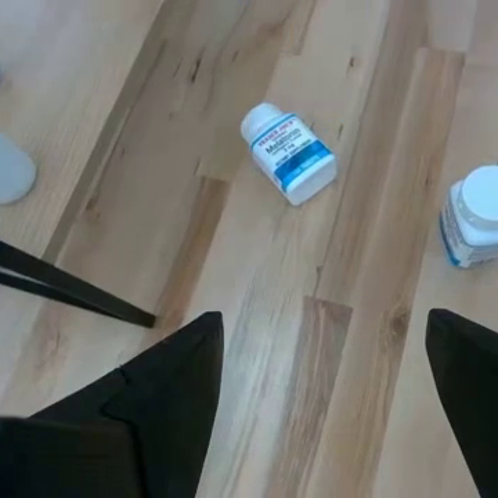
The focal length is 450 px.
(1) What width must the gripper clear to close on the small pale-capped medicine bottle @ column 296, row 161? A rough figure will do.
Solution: 5 cm
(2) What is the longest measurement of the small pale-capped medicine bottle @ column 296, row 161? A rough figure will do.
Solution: 9 cm
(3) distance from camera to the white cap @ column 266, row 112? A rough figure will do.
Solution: 38 cm
